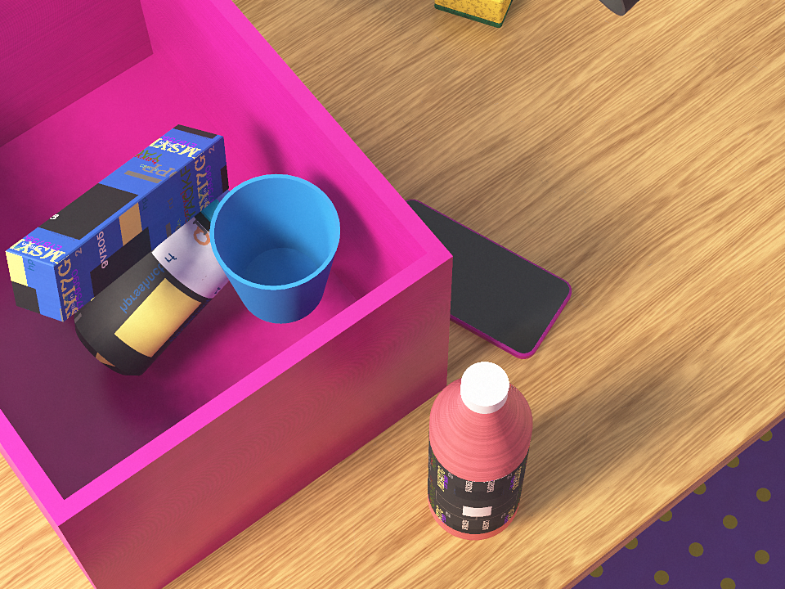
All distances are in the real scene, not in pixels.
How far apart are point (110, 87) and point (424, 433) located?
15.85 inches

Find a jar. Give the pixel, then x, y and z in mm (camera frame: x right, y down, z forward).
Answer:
(153, 298), at (-171, 3, 1194)

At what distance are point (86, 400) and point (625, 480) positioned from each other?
0.411 metres

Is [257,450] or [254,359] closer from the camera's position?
[257,450]

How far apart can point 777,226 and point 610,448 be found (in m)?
0.237

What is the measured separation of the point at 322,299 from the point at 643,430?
0.267m

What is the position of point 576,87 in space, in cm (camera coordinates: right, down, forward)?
(15.3, -17.3, 138.9)

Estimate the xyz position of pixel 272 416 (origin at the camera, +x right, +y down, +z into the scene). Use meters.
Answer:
(-0.078, 0.080, 1.087)

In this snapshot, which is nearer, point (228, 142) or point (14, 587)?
point (14, 587)

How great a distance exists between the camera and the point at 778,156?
53.46 inches

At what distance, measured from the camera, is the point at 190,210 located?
1.152m

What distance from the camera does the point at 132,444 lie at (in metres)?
1.252

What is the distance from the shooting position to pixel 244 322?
50.97 inches

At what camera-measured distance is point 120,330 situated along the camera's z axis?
1.200m

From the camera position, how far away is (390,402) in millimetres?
1217

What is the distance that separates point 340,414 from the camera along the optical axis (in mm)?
1167

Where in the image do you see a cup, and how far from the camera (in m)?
[276, 245], 1.208 m

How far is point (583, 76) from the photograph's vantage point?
139.3 cm

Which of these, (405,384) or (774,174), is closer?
(405,384)
